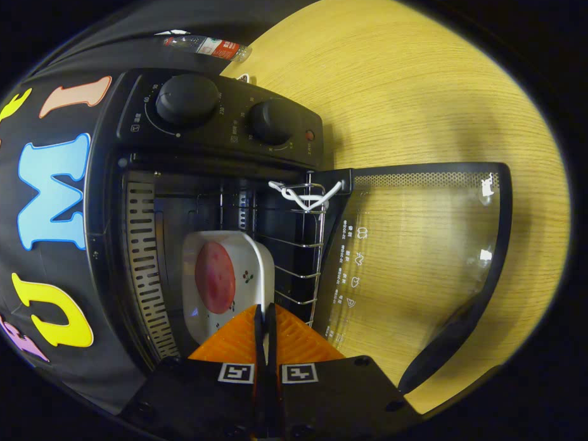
Q1. Let me know the depth of the black toaster oven @ x=215, y=127. Use inches. Number only.
A1. 3.8

Q2. Is it pixel x=328, y=147 or pixel x=417, y=341 that's farther from the camera?
A2. pixel x=328, y=147

Q3. For this image, determine the depth of pixel x=371, y=321. Use inches. Number only.
A3. 5.6

Q4. Any idea how far pixel x=387, y=105 is from the black toaster oven @ x=215, y=127, in inches? Number only.
A4. 5.7

Q5. Check whether the distance from the camera to pixel x=259, y=127 is below 8 inches.
A5. Yes

Q6. What's the distance to pixel x=420, y=332 from the camera position, in inches? Number only.
A6. 4.4

Q7. I need the actual distance from pixel x=328, y=147 to pixel x=259, y=127, not the on-screen one. Use inches. Number only.
A7. 3.5

Q8. Estimate depth: pixel x=365, y=258. Use inches. Number only.
A8. 6.1

